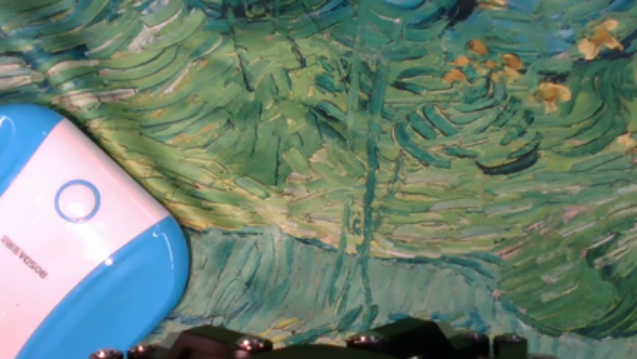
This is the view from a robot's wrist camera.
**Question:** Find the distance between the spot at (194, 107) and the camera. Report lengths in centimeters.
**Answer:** Approximately 44.5 centimeters

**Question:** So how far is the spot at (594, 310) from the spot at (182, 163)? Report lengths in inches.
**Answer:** Approximately 11.6 inches

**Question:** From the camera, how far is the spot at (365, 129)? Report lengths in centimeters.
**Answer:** Approximately 44.7 centimeters

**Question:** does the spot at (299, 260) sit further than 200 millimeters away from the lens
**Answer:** Yes

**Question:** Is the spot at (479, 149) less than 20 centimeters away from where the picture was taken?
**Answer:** No

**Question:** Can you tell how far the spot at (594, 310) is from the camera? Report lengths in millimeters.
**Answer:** Approximately 456 millimeters

